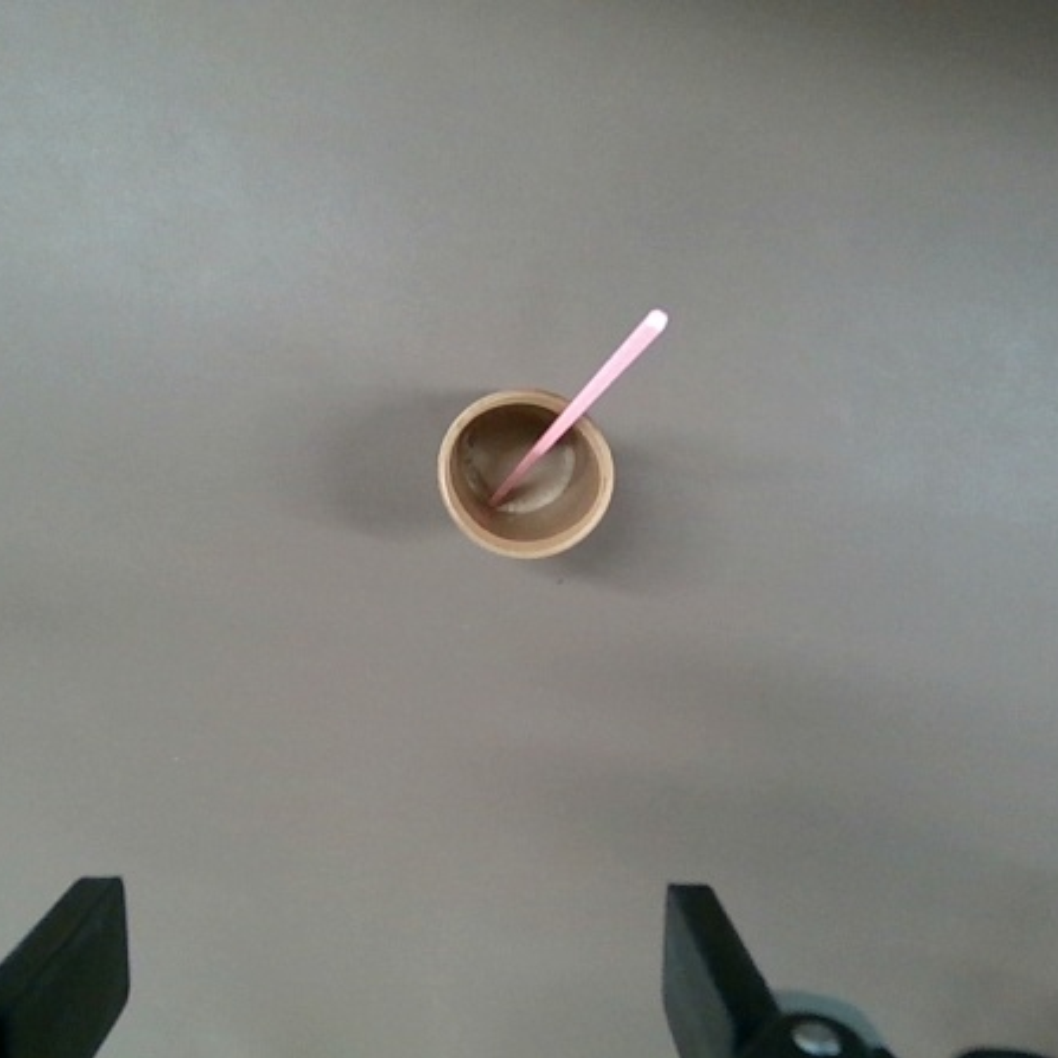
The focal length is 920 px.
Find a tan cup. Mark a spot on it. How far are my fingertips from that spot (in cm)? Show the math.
Where the fingertips would meet: pixel (404, 905), depth ≈ 16.4 cm
Tan cup: pixel (550, 521), depth ≈ 47.8 cm
Ahead = object depth − fingertip depth = 47.8 − 16.4 = 31.4 cm
Right of the fingertips ≈ 5.5 cm
Down from the fingertips ≈ -8.6 cm
Total distance = √(ahead² + right² + down²) = √(31.4² + 5.5² + (-8.6)²) = 33.0 cm
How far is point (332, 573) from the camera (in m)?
0.58
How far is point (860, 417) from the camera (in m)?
0.55
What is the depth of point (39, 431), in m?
0.56
